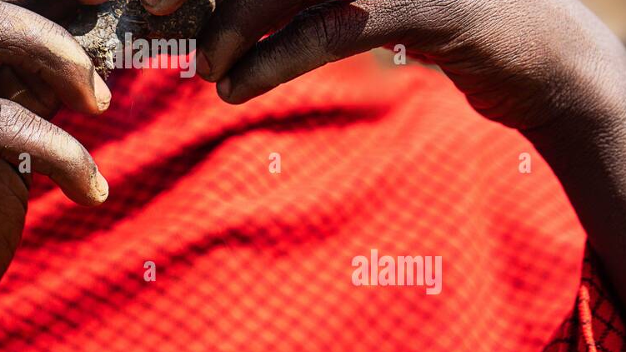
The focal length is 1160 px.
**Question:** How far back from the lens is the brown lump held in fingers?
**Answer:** 39.3 cm

